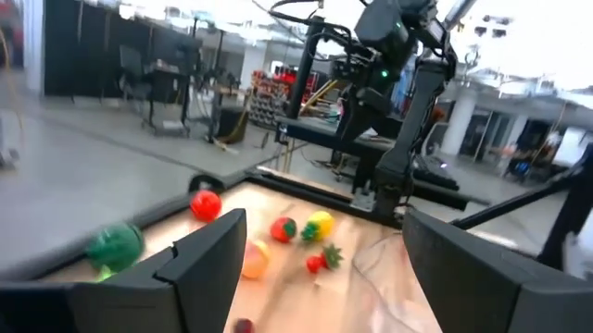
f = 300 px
the orange toy at <256, 259> left-right relation to gripper - Left
hand-cam up/down offset from the gripper axis to the orange toy at <256, 259> - 18.1 centimetres down
camera-to-red fruit at <207, 203> distance - 49.5 centimetres
the red fruit at <207, 203> lateral side vs the fingertips - Left
forward distance from fingertips along the gripper's pointing direction to the orange toy at <256, 259> - 22.1 centimetres
